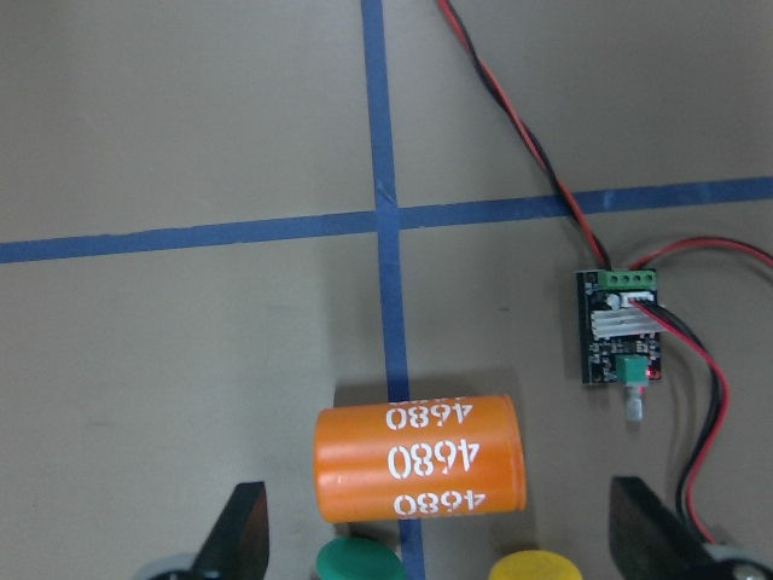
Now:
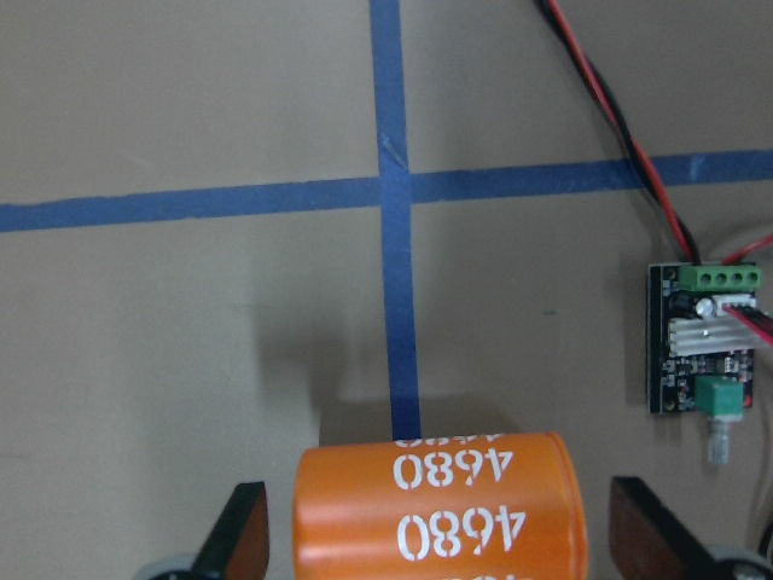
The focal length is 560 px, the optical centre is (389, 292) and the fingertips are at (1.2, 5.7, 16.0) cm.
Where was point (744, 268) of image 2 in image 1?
[643, 272]
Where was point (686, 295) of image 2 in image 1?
[601, 292]
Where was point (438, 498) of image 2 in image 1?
[417, 435]
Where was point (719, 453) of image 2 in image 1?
[634, 412]
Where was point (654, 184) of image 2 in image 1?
[575, 212]
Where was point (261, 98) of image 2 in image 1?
[290, 156]
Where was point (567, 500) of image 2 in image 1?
[509, 437]
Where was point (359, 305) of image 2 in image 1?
[362, 305]
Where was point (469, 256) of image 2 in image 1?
[443, 267]
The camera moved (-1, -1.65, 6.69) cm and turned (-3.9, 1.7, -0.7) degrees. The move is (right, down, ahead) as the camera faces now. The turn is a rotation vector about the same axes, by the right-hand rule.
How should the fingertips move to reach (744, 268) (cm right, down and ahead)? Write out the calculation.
Match in image 1: (643, 272)
Lens distortion: small
With the camera's turn undone = (643, 272) rotated by (3.9, -1.7, 0.7) degrees = (625, 237)
Disparity in x = 625 - 744 = -119 px
Pixels from centre = 625 - 389 = 236 px
Depth = (focal length * move right - pixels from centre * move ahead) / disparity = (560 * (-1) - 236 * 6.69) / (-119) = (-560 - 1578.84) / (-119) = -2138.84 / (-119) = 18.0 cm
Right of the camera = (x - centre x) * depth / focal length = (744 - 389) * 18.0 / 560 = 11.4 cm
Down from the camera = (y - centre y) * depth / focal length = (268 - 292) * 18.0 / 560 = -0.8 cm
From the fingertips = (right, down, depth) - fingertips = (11.4, -0.8, 18.0) - (1.2, 5.7, 16.0) = (10.2, -6.5, 2.0) cm
Between the fingers? no
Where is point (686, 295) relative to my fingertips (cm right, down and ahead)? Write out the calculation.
Match in image 1: (601, 292)
Lens distortion: small
With the camera's turn undone = (601, 292) rotated by (3.9, -1.7, 0.7) degrees = (583, 256)
Disparity in x = 583 - 686 = -103 px
Pixels from centre = 583 - 389 = 194 px
Depth = (focal length * move right - pixels from centre * move ahead) / disparity = (560 * (-1) - 194 * 6.69) / (-103) = (-560 - 1297.86) / (-103) = -1857.86 / (-103) = 18.0 cm
Right of the camera = (x - centre x) * depth / focal length = (686 - 389) * 18.0 / 560 = 9.5 cm
Down from the camera = (y - centre y) * depth / focal length = (295 - 292) * 18.0 / 560 = 0.1 cm
From the fingertips = (right, down, depth) - fingertips = (9.5, 0.1, 18.0) - (1.2, 5.7, 16.0) = (8.3, -5.6, 2.0) cm
Between the fingers? no
